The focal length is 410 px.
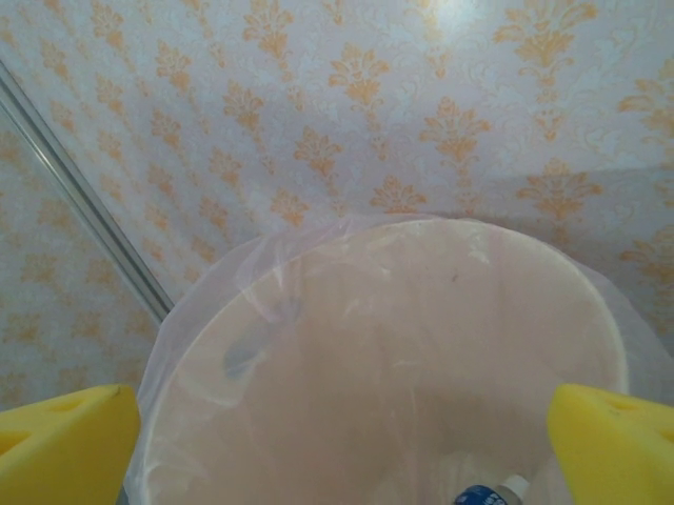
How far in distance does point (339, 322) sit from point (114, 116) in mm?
426

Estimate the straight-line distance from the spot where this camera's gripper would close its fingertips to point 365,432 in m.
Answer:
0.349

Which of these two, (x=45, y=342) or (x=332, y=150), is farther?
(x=45, y=342)

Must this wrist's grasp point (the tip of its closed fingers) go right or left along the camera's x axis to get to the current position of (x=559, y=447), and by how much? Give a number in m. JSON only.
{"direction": "right", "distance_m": 0.048}

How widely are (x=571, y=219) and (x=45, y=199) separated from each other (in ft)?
2.466

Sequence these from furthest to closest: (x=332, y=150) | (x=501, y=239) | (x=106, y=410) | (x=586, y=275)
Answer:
1. (x=332, y=150)
2. (x=501, y=239)
3. (x=586, y=275)
4. (x=106, y=410)

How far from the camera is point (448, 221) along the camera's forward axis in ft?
1.014

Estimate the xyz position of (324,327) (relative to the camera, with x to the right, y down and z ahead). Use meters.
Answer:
(-0.015, 0.070, 0.369)

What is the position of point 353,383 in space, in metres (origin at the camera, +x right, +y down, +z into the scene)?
(0.011, 0.127, 0.387)

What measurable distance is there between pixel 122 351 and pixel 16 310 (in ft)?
0.629

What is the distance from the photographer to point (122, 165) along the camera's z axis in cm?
61.1

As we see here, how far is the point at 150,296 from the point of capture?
795 mm

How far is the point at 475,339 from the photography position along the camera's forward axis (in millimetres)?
343

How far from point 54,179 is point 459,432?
71.4 cm

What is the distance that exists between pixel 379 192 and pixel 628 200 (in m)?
0.205

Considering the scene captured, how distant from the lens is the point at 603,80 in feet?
0.872

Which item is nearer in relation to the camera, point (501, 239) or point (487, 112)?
point (501, 239)

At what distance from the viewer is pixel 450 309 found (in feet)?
1.137

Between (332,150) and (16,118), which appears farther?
(16,118)

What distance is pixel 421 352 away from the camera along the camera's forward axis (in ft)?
1.223

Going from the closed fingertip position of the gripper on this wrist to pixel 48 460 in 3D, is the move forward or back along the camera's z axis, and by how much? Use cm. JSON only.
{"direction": "back", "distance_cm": 2.7}

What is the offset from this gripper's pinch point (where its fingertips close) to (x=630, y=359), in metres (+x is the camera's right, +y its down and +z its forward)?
(0.122, 0.011, 0.079)

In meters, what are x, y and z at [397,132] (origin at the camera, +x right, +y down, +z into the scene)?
(0.049, -0.102, 0.360)

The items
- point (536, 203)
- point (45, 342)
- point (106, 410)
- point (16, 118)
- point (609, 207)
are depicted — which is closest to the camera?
point (106, 410)

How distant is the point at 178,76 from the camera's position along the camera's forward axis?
0.447 m

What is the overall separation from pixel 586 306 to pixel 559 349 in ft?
0.192

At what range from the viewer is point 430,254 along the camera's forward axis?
0.328 m
